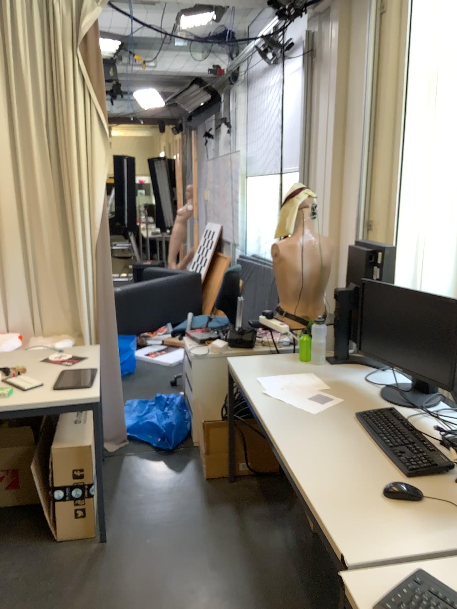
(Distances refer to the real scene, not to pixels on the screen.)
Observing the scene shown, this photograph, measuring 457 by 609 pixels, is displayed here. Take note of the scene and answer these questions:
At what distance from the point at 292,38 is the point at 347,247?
5.00 feet

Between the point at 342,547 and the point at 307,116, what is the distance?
3074 millimetres

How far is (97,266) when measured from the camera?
9.96 feet

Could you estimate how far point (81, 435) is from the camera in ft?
8.00

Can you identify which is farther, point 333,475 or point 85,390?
point 85,390

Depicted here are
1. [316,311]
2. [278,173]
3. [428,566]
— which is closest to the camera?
[428,566]

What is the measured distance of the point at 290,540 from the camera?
7.86 ft

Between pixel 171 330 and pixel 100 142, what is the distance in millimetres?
2027

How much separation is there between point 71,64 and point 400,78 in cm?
177

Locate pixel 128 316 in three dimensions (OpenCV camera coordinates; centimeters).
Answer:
(-96, 18, 495)

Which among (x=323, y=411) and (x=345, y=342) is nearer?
(x=323, y=411)

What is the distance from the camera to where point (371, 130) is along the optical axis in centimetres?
290

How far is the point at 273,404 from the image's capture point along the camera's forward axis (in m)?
2.14

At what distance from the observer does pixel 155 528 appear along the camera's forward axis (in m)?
2.48

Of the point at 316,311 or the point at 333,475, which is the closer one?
the point at 333,475

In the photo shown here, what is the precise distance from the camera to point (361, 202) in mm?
3100

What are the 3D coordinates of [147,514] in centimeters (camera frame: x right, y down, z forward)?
(-40, 109, 259)

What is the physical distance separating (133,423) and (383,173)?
215 cm

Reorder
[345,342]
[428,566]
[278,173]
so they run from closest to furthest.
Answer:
[428,566]
[345,342]
[278,173]

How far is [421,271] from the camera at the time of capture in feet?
9.45

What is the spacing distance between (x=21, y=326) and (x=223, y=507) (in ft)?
5.56

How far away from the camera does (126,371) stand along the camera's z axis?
14.5ft

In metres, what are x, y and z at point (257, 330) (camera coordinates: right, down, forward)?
(0.19, 0.21, 3.21)
